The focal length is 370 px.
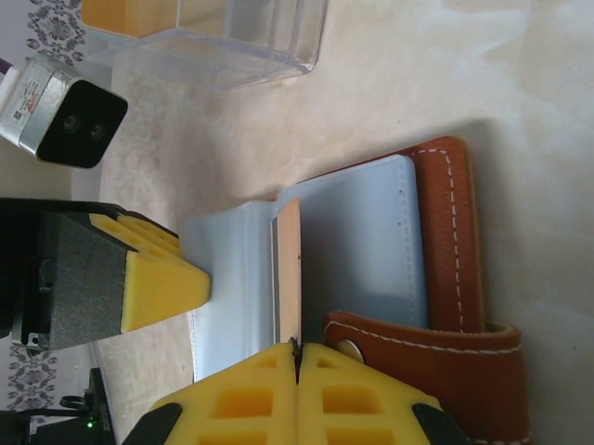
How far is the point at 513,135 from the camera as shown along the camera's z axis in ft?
0.25

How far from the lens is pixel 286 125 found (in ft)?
0.48

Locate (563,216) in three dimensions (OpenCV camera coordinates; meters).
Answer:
(0.051, -0.002, 0.069)

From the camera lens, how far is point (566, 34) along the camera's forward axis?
0.07 metres

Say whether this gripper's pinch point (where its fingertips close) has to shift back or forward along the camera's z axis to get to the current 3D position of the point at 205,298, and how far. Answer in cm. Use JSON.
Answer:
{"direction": "forward", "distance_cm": 7.4}

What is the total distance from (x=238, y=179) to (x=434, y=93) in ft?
0.35

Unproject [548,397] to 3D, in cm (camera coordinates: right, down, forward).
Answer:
(4.8, 3.3, 6.9)

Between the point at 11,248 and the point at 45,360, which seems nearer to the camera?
the point at 11,248

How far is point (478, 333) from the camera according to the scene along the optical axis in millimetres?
72

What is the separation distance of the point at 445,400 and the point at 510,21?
80mm

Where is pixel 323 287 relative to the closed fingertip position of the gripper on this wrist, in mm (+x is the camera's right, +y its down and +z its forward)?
(7, -17, 14)

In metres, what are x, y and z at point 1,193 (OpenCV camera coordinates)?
(-0.136, -0.015, 0.166)

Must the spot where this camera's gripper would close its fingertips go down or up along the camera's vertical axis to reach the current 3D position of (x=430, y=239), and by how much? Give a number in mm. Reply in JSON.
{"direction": "up", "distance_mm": 32}

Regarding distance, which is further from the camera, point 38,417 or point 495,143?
point 38,417

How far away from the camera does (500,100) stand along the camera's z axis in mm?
79

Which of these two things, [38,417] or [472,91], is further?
[38,417]

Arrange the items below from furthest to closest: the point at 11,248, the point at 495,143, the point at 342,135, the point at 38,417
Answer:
the point at 38,417 → the point at 11,248 → the point at 342,135 → the point at 495,143

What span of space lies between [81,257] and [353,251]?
0.12m

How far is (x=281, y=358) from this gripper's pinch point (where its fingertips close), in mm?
14

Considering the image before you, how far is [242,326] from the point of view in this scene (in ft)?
0.49

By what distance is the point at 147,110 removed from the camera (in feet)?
1.12

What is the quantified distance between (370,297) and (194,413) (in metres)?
0.05

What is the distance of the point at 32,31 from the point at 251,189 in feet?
1.87

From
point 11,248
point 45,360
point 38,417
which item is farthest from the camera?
point 45,360

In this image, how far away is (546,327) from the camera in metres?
0.07

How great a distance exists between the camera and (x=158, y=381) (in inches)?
10.67

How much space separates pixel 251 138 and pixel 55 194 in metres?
0.11
